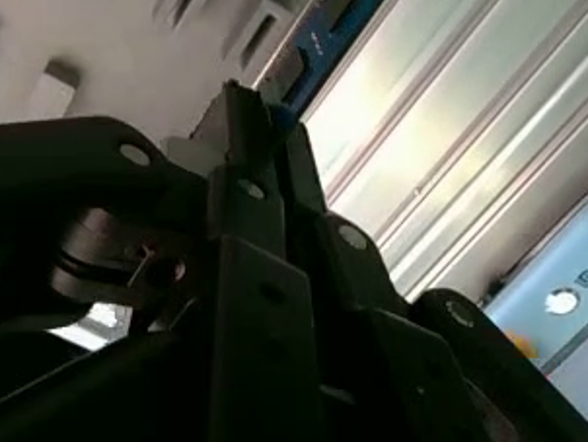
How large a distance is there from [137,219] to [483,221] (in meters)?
0.343

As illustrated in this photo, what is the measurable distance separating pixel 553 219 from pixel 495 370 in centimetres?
33.2

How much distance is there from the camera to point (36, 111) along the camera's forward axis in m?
0.353

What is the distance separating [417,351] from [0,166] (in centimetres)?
5.9

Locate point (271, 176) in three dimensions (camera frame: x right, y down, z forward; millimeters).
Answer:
(-4, -8, 134)

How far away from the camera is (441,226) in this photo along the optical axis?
0.429 m

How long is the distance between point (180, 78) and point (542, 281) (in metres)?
0.211

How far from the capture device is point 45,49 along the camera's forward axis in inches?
13.67

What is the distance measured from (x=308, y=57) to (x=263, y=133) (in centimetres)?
2.3

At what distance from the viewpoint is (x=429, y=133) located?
0.398 meters

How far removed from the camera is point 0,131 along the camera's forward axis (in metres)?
0.101

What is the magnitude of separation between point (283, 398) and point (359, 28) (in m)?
0.092

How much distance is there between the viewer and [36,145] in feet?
0.337

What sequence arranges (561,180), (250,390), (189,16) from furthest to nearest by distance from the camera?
(561,180) > (189,16) > (250,390)

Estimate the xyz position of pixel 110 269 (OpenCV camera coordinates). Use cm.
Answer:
(-2.7, 0.7, 11.2)

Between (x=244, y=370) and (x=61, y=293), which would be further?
(x=61, y=293)

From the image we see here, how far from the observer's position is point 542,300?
16.55 inches

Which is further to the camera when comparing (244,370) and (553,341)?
(553,341)

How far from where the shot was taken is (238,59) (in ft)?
1.129

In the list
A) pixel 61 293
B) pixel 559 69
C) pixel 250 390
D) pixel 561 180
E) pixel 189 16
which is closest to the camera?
pixel 250 390

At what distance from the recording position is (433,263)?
0.442 m

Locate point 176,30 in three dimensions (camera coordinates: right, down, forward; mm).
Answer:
(-51, -83, 329)

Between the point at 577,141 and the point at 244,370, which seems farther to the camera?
the point at 577,141
